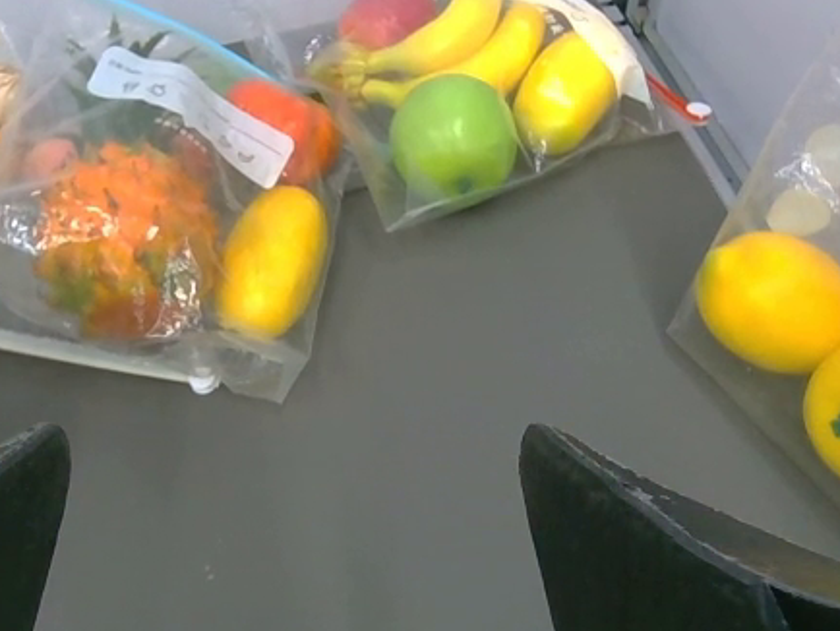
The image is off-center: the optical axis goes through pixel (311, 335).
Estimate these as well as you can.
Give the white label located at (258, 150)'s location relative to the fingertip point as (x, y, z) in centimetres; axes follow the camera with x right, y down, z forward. [-2.8, -12.9, 29.7]
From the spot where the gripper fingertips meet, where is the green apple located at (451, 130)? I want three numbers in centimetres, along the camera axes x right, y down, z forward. [8.8, -14.3, 30.6]
